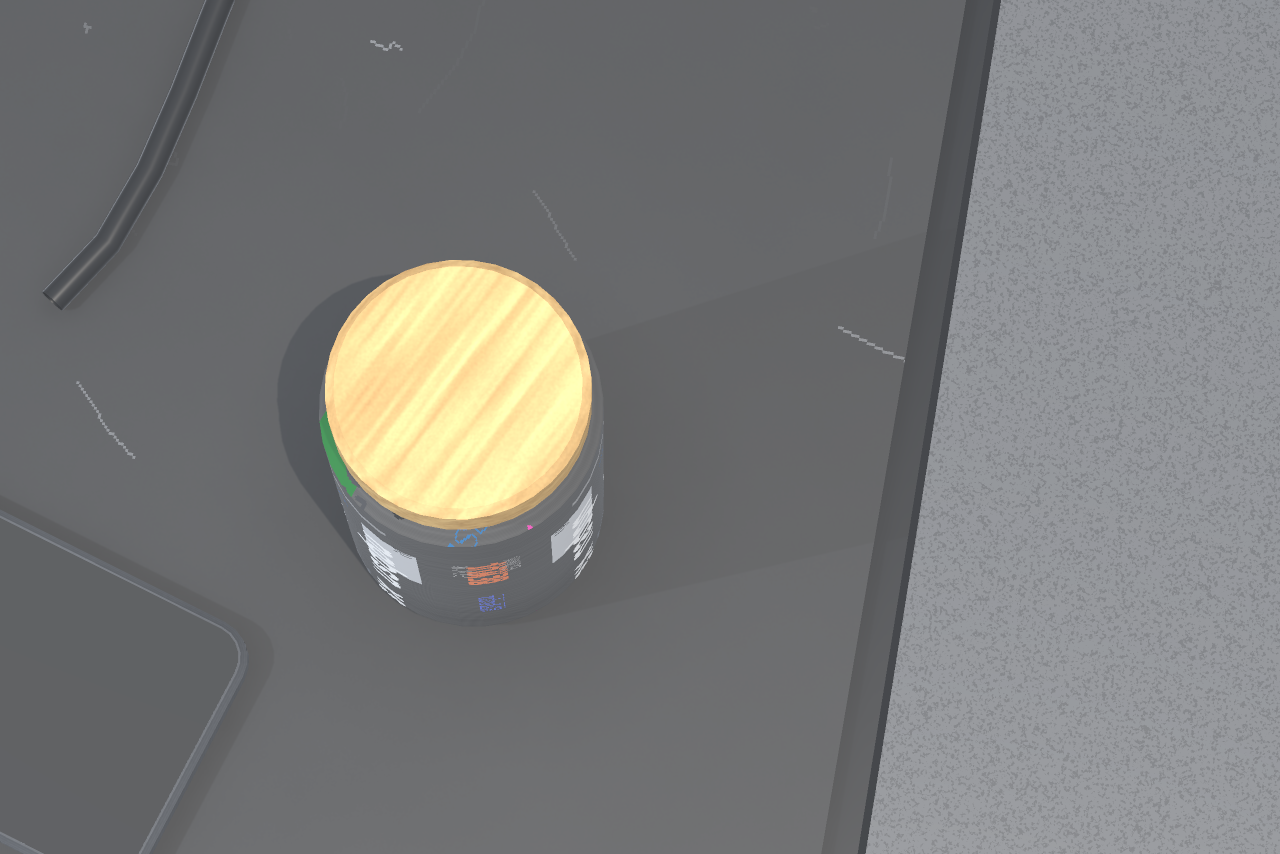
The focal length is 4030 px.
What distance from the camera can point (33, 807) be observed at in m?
0.967

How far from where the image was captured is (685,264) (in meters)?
1.007

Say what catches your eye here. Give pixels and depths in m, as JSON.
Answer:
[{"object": "jar", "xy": [466, 441], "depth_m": 0.868}]

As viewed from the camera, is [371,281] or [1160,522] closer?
[371,281]

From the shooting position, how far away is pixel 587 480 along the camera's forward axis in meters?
0.896

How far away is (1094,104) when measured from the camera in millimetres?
1705

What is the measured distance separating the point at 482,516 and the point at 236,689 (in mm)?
134

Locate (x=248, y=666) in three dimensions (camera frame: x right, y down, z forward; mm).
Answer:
(-95, 58, 981)

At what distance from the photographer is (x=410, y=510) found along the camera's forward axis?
34.12 inches

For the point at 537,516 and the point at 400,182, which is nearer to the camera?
the point at 537,516

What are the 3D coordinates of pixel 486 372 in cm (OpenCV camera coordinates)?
(-3.3, -1.2, 87.2)

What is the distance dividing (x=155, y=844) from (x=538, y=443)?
168 millimetres

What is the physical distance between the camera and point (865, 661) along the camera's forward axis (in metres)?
0.987

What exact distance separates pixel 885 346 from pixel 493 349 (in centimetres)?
15.9

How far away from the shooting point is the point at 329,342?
1.001 m

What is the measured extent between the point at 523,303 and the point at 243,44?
176 mm

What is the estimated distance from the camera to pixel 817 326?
100.3 cm

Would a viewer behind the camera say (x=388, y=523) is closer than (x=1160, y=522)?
Yes
